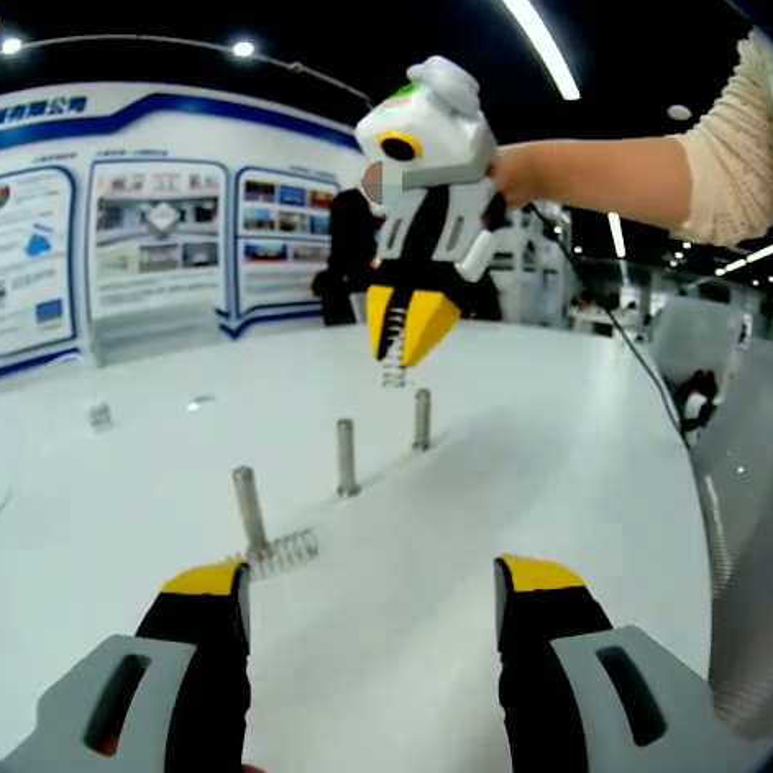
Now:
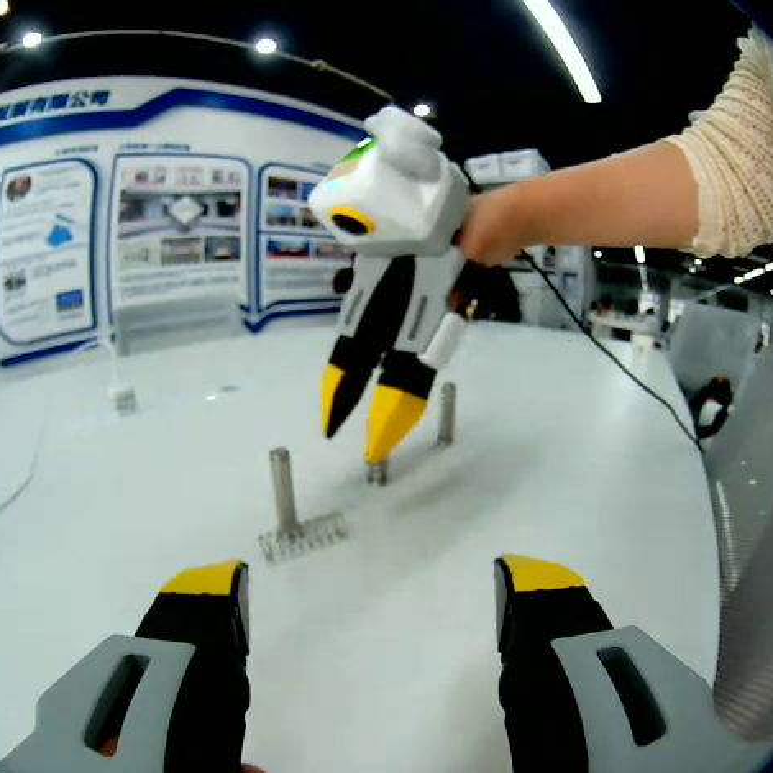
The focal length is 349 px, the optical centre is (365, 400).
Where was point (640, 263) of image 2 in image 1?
[621, 258]
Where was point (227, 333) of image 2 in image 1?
[205, 341]
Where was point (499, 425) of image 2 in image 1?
[480, 427]
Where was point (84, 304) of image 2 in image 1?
[63, 314]
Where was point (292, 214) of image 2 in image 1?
[270, 217]
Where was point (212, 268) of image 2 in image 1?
[190, 274]
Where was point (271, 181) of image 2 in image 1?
[248, 185]
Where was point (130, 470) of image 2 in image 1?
[105, 485]
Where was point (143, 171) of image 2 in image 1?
[120, 178]
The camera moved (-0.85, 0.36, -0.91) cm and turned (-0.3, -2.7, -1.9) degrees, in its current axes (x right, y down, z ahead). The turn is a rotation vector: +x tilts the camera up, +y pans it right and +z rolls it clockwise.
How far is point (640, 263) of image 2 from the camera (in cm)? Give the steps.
Match in image 1: (621, 258)
Lens distortion: too large to triangulate
Depth ≈ 325.7 cm
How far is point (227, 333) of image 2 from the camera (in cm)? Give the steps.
Match in image 1: (205, 341)
Lens distortion: too large to triangulate
Depth ≈ 106.6 cm
